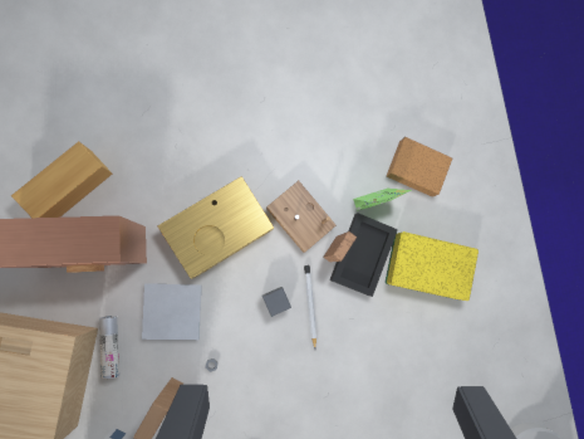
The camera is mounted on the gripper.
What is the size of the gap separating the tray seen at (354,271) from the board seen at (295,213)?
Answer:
Approximately 1.8 cm
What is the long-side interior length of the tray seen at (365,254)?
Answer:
Approximately 7.0 cm
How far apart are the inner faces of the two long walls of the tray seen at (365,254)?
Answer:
Approximately 3.7 cm
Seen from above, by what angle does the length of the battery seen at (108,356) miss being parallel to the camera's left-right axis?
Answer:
Approximately 87°
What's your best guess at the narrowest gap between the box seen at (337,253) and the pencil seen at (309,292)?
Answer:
Approximately 1.9 cm
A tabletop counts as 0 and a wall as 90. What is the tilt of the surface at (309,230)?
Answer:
Approximately 0°
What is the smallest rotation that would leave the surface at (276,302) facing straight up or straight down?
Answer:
Approximately 0°
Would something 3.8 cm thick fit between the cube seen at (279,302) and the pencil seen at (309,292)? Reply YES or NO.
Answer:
NO
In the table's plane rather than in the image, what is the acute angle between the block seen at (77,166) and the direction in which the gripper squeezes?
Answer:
Approximately 43°
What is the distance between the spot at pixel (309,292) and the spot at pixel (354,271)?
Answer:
Approximately 5.9 cm
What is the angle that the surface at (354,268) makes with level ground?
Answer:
Approximately 0°
